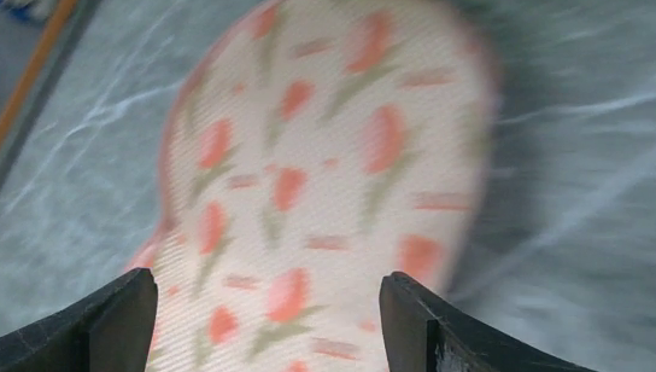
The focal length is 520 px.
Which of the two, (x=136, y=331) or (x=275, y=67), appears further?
(x=275, y=67)

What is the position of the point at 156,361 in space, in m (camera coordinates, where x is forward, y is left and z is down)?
(0.278, 0.095, 0.097)

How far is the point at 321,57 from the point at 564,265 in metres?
0.140

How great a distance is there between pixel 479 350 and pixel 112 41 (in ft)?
1.371

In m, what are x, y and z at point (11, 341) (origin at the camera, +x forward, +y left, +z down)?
(0.087, 0.056, 0.027)

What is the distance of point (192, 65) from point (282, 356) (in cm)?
22.0

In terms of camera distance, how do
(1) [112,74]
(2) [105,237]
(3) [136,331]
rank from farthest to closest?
(1) [112,74] → (2) [105,237] → (3) [136,331]

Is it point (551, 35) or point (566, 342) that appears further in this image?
point (551, 35)

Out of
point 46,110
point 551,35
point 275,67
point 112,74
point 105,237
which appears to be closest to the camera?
point 551,35

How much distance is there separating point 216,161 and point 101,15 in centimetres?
23.9

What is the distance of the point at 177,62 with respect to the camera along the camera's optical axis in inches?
14.65

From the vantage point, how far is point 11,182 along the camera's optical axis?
0.458 m

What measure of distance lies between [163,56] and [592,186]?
0.297 m

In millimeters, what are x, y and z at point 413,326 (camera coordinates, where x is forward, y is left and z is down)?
(108, -17, 29)

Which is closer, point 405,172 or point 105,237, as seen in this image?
point 405,172

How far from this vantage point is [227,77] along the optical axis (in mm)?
290

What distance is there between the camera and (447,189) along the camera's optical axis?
207 millimetres

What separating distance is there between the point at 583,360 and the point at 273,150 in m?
0.164

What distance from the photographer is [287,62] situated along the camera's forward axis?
0.265 meters

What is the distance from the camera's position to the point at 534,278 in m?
0.221

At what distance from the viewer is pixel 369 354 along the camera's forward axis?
0.214 meters

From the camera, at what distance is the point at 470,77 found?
0.700ft

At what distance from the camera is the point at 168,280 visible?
11.44 inches
